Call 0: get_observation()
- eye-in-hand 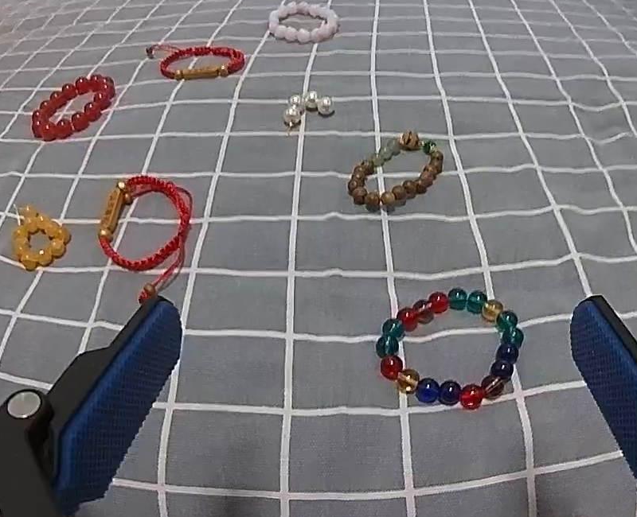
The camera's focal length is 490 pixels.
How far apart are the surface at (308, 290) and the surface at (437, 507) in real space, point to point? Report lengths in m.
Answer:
roughly 0.118m
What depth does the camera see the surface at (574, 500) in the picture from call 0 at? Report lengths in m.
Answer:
roughly 0.162m
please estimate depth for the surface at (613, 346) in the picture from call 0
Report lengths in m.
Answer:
roughly 0.088m
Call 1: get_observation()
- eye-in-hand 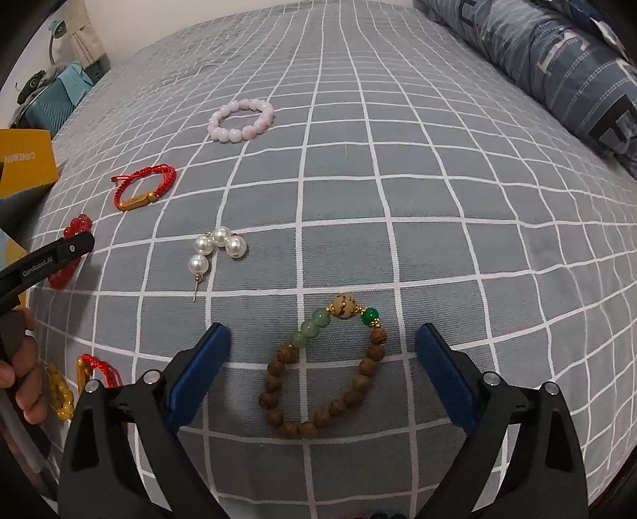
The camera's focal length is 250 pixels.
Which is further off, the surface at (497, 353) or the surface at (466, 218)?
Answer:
the surface at (466, 218)
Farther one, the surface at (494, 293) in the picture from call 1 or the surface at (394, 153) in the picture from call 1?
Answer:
the surface at (394, 153) in the picture from call 1
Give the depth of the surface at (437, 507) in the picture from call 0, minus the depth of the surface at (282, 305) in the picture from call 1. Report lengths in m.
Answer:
0.055m
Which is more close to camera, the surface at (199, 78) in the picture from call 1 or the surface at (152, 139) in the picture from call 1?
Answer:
the surface at (152, 139) in the picture from call 1
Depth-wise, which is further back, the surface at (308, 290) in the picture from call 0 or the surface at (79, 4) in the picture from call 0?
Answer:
the surface at (79, 4) in the picture from call 0
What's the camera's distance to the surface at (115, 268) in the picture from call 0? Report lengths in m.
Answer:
roughly 0.248m
